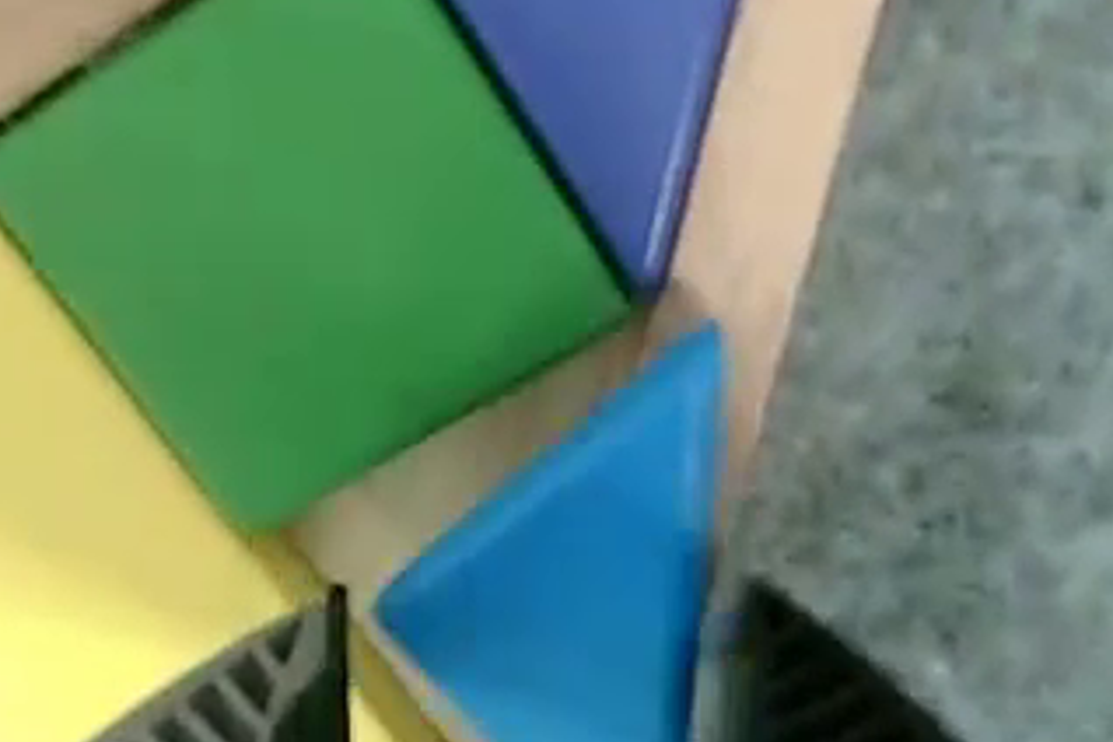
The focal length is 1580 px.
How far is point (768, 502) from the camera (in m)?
0.133
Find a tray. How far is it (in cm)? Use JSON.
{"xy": [866, 5], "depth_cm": 10.9}
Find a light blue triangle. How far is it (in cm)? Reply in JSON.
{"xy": [575, 600], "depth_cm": 11.7}
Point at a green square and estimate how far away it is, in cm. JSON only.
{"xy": [288, 197], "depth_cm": 11.4}
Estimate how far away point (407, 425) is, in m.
0.120
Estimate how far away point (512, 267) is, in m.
0.115
